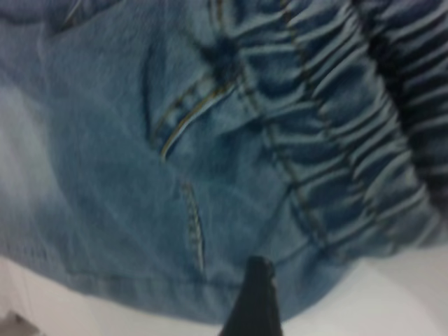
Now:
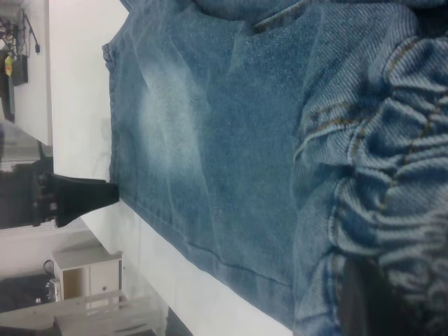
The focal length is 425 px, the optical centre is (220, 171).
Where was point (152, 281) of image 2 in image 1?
[48, 328]
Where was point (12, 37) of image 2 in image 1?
out of view
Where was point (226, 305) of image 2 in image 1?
[117, 322]
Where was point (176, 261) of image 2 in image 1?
[63, 297]
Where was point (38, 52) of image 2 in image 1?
out of view
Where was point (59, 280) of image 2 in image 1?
out of view
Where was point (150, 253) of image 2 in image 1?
[38, 300]
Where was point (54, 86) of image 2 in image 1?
out of view
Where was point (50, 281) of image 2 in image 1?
out of view
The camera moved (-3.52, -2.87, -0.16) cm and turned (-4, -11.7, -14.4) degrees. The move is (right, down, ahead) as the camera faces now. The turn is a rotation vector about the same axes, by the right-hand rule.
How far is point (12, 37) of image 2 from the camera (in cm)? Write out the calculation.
Match in image 1: out of view, so can't triangulate
Depth by eye ≈ 212.8 cm
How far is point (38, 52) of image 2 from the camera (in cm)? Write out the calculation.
Match in image 1: out of view, so can't triangulate
Depth by eye ≈ 168.7 cm
